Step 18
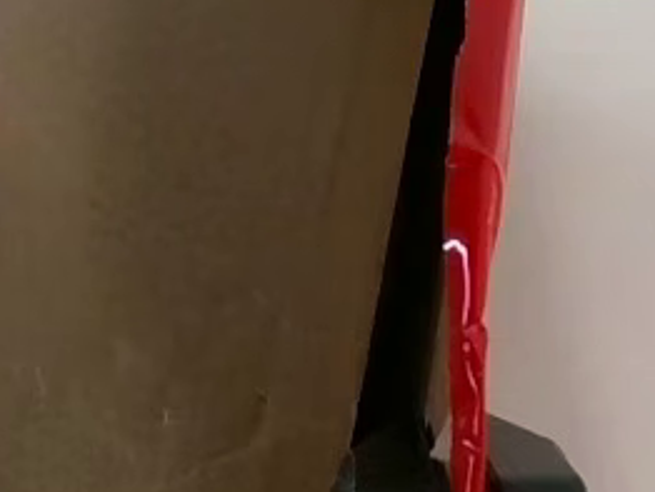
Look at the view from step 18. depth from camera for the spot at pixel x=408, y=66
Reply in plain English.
Looks like 11.4 cm.
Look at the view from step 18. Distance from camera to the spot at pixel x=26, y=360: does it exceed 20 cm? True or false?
false
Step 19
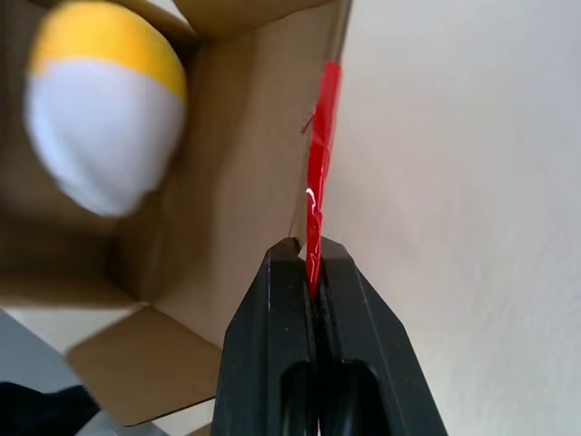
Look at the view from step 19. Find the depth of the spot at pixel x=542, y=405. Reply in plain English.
Approximately 12.7 cm.
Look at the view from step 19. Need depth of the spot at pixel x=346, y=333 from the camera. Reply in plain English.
It's 6.1 cm away.
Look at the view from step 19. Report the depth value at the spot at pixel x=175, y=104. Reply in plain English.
I'd say 15.8 cm.
